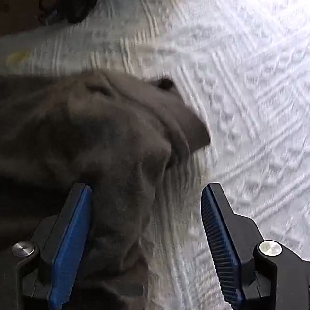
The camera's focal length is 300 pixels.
[request] Tell me: the spot at pixel [127, 217] or the spot at pixel [116, 74], which is nearer the camera? Tell me briefly.
[reply] Going with the spot at pixel [127, 217].
[request] When you look at this picture and think about how far things are from the camera, which would you say is nearer, the spot at pixel [210, 210] or the spot at pixel [154, 90]? Tell me briefly.
[reply] The spot at pixel [210, 210], by the look of it.
[request] What is the depth separation between the spot at pixel [86, 139] and the spot at pixel [256, 95], the farther of the two, in inches? Tell me briefly.
[reply] Estimated 1.7 inches.
[request] The spot at pixel [154, 90] and the spot at pixel [27, 247]: distance, in inches? Tell me briefly.
[reply] Roughly 5.1 inches.
[request] how far away is the spot at pixel [127, 217] from the spot at pixel [116, 74]
I need it in inches. Answer in a sentence.
[reply] That's roughly 3.9 inches.
[request] dist the spot at pixel [256, 95] to the spot at pixel [210, 210], in inches? Tell me briefly.
[reply] Somewhere around 4.6 inches.
[request] How far off is the spot at pixel [27, 247] from whoever took this picture, in inches? Answer in a sentence.
[reply] I'd say 3.2 inches.
